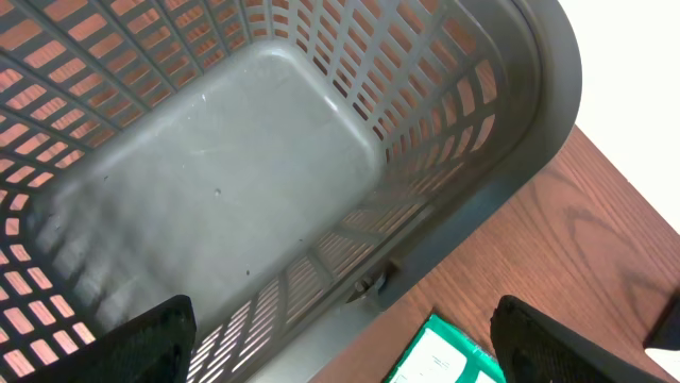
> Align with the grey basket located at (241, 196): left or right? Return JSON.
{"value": "left"}
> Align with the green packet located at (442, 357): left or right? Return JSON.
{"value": "right"}
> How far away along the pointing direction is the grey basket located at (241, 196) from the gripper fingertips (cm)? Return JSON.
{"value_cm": 29.2}
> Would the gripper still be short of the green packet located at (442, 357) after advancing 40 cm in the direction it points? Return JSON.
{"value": false}
